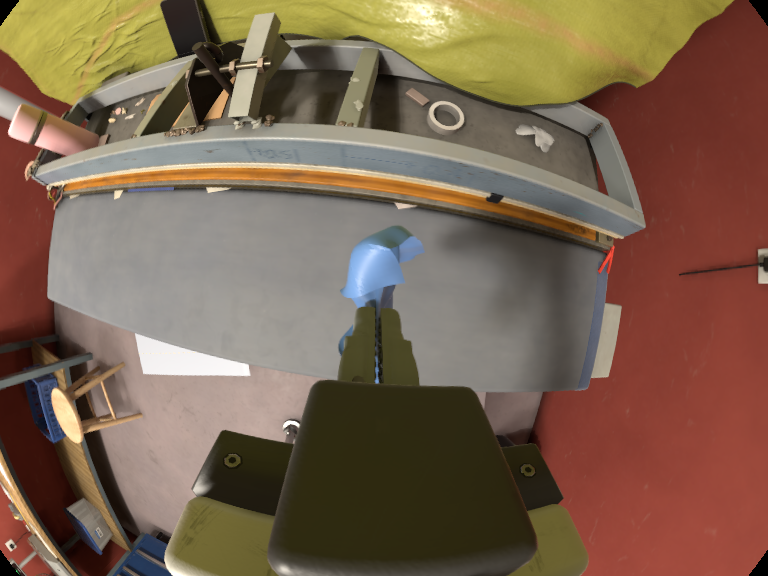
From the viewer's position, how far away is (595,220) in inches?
10.74

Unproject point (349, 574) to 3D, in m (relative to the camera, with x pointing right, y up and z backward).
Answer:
(-0.003, -0.028, -0.017)

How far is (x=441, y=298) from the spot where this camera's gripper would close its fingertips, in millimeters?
198

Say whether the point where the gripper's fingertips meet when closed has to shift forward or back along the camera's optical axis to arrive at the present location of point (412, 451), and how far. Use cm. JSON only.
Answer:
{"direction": "back", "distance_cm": 13.3}

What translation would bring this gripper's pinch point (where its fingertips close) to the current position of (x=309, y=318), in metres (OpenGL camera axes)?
(-0.089, -0.019, -0.173)

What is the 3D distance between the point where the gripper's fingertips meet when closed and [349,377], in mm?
71

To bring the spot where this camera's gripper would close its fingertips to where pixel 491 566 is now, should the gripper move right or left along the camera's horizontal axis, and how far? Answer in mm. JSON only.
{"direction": "right", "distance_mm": 16}

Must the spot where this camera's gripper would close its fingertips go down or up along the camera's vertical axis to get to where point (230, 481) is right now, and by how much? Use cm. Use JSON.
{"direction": "down", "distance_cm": 2.0}

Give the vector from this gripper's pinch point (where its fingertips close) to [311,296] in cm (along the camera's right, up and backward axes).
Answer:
(-8.6, 0.9, -17.3)

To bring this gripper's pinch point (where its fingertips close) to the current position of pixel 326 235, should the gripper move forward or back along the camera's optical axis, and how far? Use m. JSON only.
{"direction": "forward", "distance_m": 0.172}

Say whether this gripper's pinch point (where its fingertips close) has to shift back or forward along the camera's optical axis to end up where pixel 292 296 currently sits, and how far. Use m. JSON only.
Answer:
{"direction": "forward", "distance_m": 0.171}

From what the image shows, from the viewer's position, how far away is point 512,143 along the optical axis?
349 millimetres

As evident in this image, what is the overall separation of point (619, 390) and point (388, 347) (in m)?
1.065

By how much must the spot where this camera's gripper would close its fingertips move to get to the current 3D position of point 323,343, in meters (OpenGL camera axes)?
(-0.072, -0.051, -0.175)

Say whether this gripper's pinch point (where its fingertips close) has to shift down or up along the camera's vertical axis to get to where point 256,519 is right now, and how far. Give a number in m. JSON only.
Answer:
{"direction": "down", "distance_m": 0.023}

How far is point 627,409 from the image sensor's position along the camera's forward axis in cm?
63.4

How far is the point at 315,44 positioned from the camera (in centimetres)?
26.4

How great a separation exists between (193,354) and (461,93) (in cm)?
130.2

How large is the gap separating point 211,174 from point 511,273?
432mm

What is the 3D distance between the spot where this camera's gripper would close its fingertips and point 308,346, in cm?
20.4
